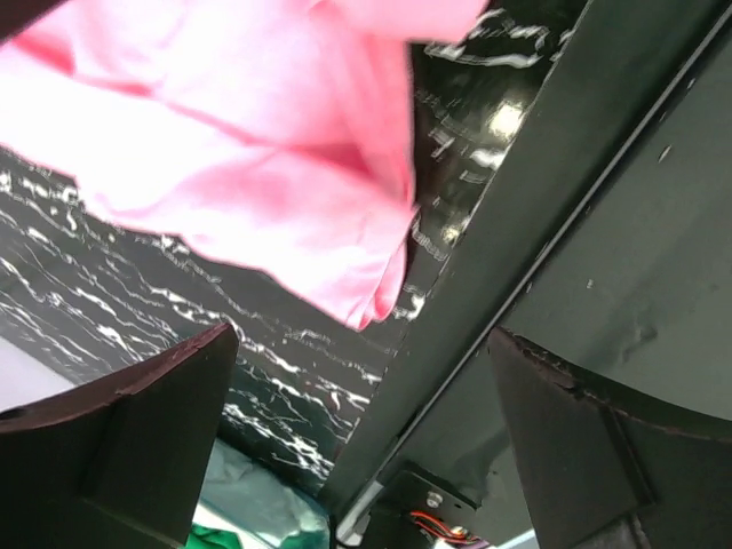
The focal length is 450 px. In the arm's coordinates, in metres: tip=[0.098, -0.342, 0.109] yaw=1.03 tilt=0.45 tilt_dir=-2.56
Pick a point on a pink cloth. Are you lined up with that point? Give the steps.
Pink cloth: at (237, 126)
Spot straight below the gripper: (444, 203)
Error right in the image ≈ -0.117 m
Error up in the image ≈ 0.022 m
Image right, in the arm's axes = (cos(yaw), sin(yaw)) = (cos(1.03), sin(1.03)) = (0.515, 0.857)
Image up, in the arm's axes = (-sin(yaw), cos(yaw)) = (-0.857, 0.515)
Move = error right × image right + error up × image up = -0.117 × (0.515, 0.857) + 0.022 × (-0.857, 0.515) = (-0.079, -0.089) m
New position = tip + move = (0.098, -0.342) + (-0.079, -0.089) = (0.019, -0.431) m
Length of the move = √((-0.079)² + (-0.089)²) = 0.119 m
Lined up (within 0.02 m)? 0.119 ≥ 0.02, so no
